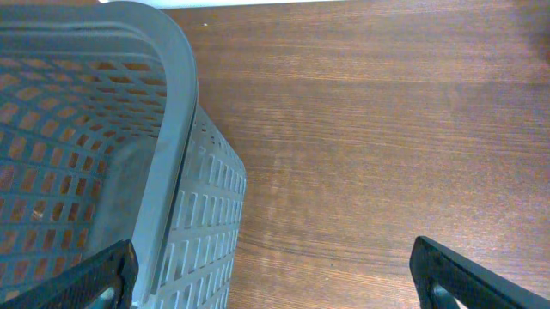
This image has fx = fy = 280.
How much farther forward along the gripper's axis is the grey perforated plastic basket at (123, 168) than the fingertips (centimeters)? Around 32.5 cm forward.
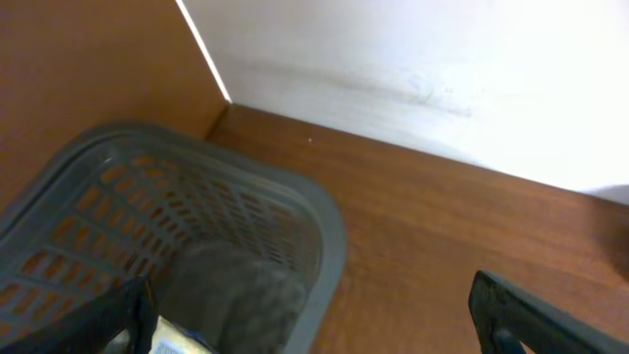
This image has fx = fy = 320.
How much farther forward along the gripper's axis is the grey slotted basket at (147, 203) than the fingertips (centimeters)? Around 27.7 cm forward.
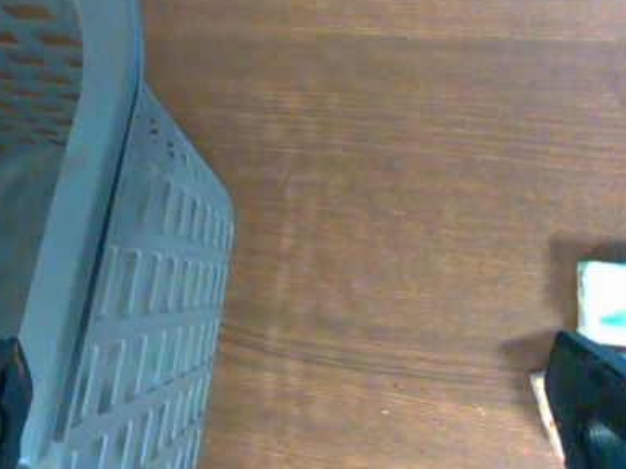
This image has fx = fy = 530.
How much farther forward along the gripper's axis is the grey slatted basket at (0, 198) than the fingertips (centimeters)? Around 32.7 cm forward.
